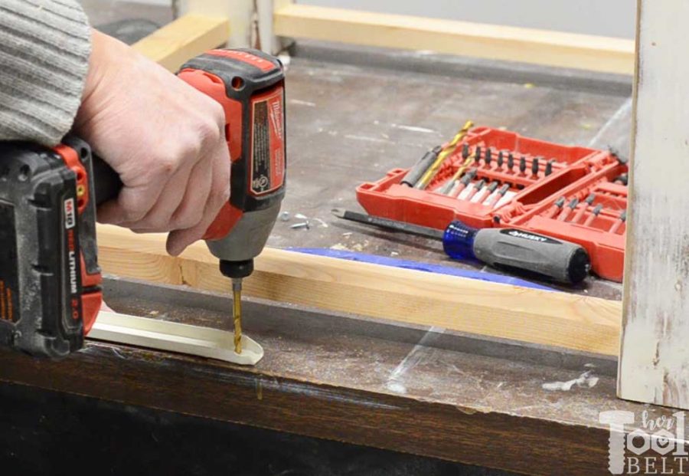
- What depth would a depth sensor at the camera report for the blue handled screwdriver (cm)? Digits only.
= 136
- How far is the light colored pine lumber at (377, 290) from where the picture was taken (cm)? Digits only.
= 123
- What is the depth value of the blue painter's tape (cm)? Digits only.
= 138
- What's the spatial distance between the gold drill bit at (237, 313) and the red drill bit case at (522, 194) (cm)? Digits only.
= 34
- So how far is the blue painter's tape at (418, 266) from the light colored pine lumber at (377, 290) (cm)? Digits only.
= 15
- Determine whether the red drill bit case is located at a distance greater than 200cm from the camera. Return a boolean.
= False
- Please tell me the depth of pixel (286, 323) as seen from the camera. Report lengths in cm. Digits only.
= 127
